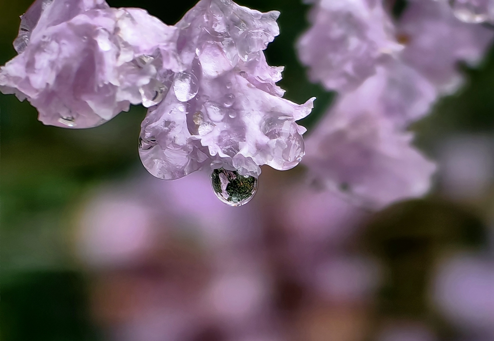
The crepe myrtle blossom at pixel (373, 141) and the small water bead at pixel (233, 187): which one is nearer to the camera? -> The small water bead.
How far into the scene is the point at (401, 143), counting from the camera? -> 90 millimetres.
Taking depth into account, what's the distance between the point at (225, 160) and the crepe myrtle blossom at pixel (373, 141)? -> 32 millimetres.
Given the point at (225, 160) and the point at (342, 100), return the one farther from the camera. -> The point at (342, 100).
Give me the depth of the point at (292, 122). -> 62 millimetres.
